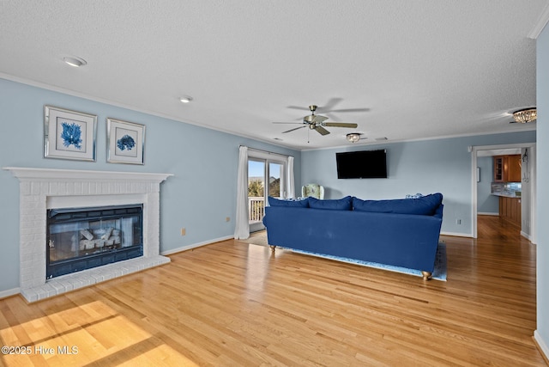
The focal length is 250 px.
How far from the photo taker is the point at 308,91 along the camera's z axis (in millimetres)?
3006

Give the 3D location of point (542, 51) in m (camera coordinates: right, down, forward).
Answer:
(1.88, -0.92, 1.72)

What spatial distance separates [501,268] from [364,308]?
8.04 feet

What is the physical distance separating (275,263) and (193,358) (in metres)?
2.07

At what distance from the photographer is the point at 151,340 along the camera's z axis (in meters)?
1.83

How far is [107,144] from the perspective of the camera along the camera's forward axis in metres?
3.35

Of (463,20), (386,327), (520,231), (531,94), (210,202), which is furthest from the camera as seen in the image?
(520,231)

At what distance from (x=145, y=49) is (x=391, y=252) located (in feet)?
11.4

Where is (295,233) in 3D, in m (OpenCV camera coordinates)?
(0.34, 0.80, 3.97)

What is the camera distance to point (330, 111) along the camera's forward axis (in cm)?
384

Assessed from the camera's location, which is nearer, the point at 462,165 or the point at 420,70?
the point at 420,70

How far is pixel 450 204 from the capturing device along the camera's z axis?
5.67m

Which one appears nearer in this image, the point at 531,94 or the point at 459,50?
the point at 459,50

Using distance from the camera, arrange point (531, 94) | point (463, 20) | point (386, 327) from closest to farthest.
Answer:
point (463, 20) < point (386, 327) < point (531, 94)

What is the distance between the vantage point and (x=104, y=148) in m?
3.32

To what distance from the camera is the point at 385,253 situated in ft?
10.6

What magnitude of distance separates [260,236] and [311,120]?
299 centimetres

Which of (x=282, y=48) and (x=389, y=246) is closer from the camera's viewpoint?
(x=282, y=48)

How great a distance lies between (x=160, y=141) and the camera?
3.99 m

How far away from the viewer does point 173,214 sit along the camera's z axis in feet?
13.7

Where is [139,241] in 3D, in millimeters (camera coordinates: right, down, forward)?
(-2056, 888, 3750)

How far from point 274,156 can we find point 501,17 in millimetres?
5300

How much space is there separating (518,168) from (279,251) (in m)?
8.68
